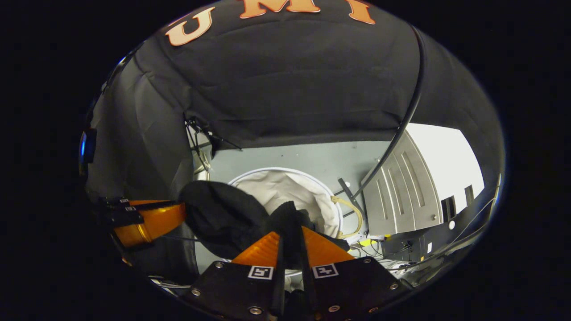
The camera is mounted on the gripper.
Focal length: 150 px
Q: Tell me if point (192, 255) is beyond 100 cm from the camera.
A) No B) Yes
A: A
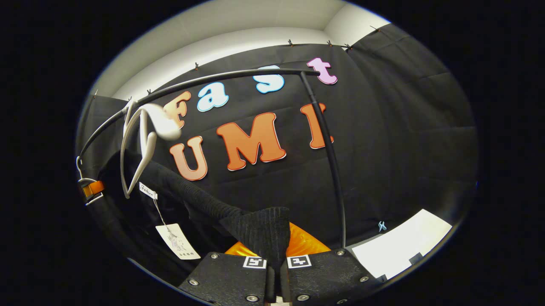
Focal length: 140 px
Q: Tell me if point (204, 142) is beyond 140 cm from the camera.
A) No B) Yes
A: A
